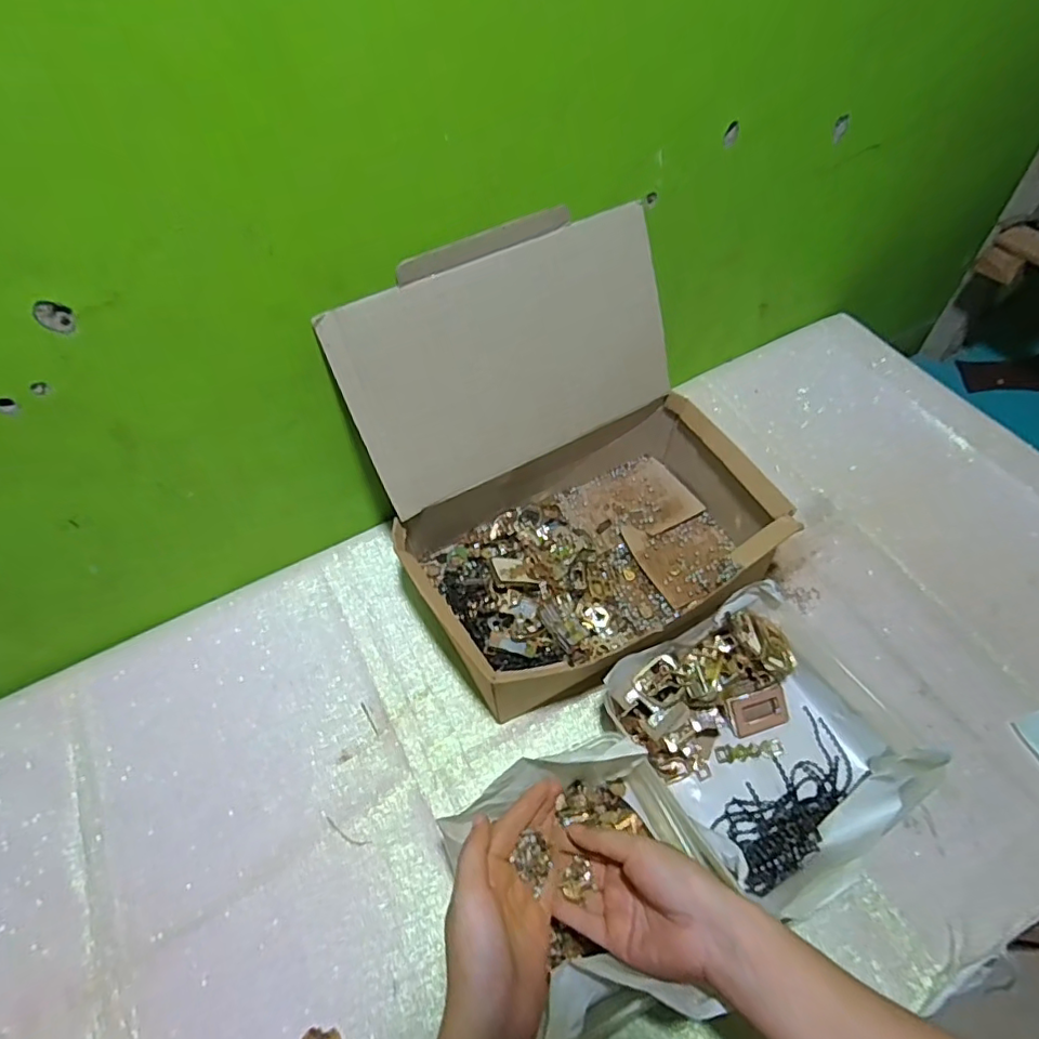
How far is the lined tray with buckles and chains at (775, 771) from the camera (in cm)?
51.0
